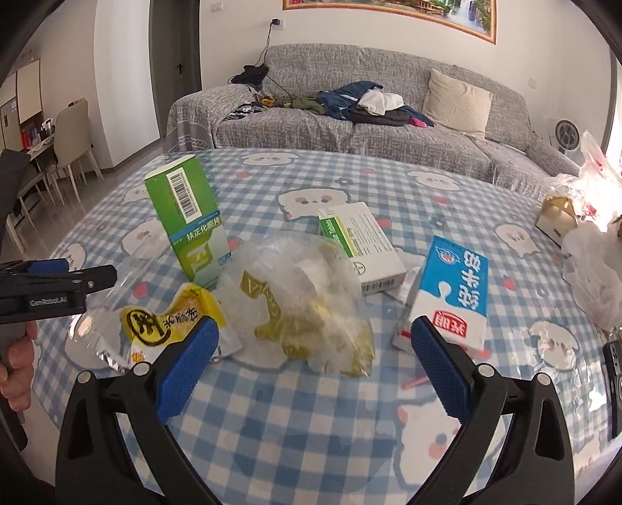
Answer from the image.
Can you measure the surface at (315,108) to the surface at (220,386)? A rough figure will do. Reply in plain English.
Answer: Roughly 120 cm in a straight line.
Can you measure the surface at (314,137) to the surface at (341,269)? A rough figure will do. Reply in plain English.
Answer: Roughly 89 cm in a straight line.
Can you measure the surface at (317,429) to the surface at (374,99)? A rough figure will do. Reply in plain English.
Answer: Roughly 125 cm in a straight line.
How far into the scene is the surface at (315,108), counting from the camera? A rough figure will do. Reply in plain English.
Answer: It's about 103 cm away.
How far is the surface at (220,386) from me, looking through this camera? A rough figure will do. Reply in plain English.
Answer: Roughly 15 cm from the viewpoint.
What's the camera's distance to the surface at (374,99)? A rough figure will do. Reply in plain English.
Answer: The camera is 98 cm from the surface at (374,99).
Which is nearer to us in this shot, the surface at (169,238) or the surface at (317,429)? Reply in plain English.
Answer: The surface at (317,429) is closer.
